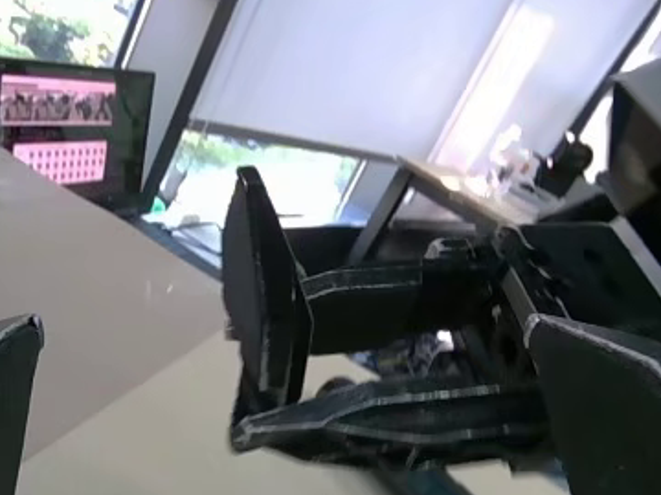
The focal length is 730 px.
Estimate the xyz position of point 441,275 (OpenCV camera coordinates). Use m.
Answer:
(0.028, 0.007, 0.190)

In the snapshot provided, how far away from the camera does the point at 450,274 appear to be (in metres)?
0.191

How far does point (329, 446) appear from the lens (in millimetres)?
149

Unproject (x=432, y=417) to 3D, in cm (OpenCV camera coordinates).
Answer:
(2.1, 3.5, 15.3)

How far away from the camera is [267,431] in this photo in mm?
143

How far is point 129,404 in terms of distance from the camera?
0.411m

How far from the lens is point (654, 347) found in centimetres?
9.0

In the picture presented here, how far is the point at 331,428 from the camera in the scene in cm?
14.4

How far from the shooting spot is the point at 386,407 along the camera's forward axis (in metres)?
0.151

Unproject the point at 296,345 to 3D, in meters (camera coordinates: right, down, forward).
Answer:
(-0.007, 0.021, 0.152)

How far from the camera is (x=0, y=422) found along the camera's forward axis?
8.1cm

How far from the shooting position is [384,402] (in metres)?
0.152

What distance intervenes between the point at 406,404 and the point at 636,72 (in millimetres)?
84
